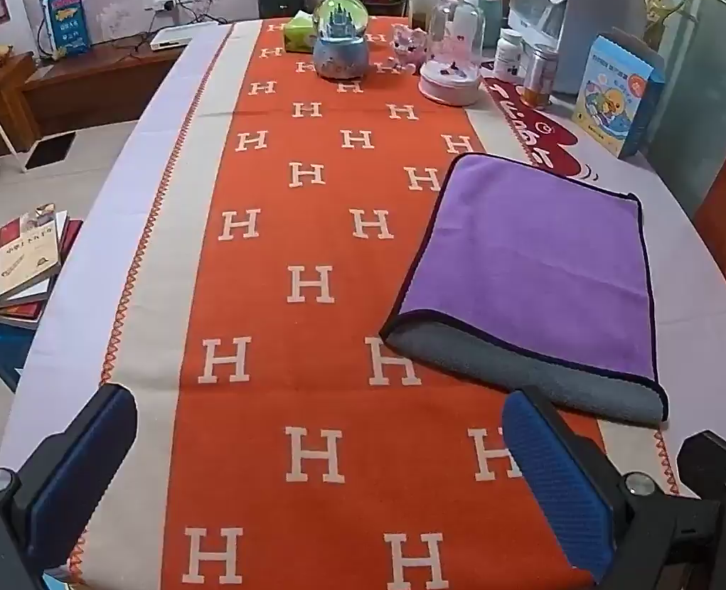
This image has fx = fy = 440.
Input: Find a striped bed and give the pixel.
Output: I can't spot any striped bed.
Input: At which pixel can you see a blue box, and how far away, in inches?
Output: (619, 94), 22 in
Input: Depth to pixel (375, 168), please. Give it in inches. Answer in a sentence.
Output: From the viewpoint of this photo, pixel (375, 168) is 22 in away.
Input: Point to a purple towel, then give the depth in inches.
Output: (537, 259), 18 in
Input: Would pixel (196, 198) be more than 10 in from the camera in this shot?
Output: yes
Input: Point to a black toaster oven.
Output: No black toaster oven in view, so I can't say.
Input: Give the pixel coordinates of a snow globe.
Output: (339, 38)
